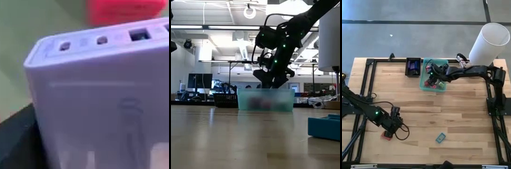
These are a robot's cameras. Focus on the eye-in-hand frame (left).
Query: So how far away from us is pixel x=157, y=70 in this picture?
Result: 80 mm
Query: Now find how far pixel x=115, y=72 is from pixel x=62, y=70.
Result: 12 mm
Query: Which has the lower depth value, pixel x=103, y=22 or pixel x=62, y=70?
Result: pixel x=62, y=70
Query: What is the distance between the camera and pixel x=115, y=72?
Result: 80 mm
Query: How far is pixel x=133, y=92 away from pixel x=103, y=22?
Result: 88 mm
Query: Now find how far pixel x=111, y=160 is from pixel x=65, y=165.
Result: 11 mm
